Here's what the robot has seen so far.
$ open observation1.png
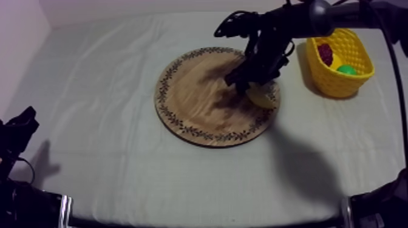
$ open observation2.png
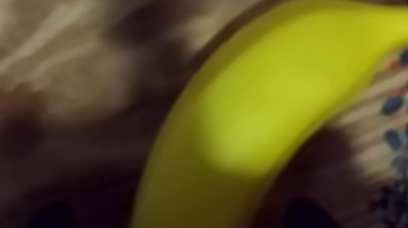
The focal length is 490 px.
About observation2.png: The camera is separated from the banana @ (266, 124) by 11.5 cm.
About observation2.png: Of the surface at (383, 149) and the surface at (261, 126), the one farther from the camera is the surface at (383, 149).
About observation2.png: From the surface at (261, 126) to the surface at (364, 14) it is 4.0 cm.
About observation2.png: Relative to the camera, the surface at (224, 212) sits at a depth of 11.7 cm.
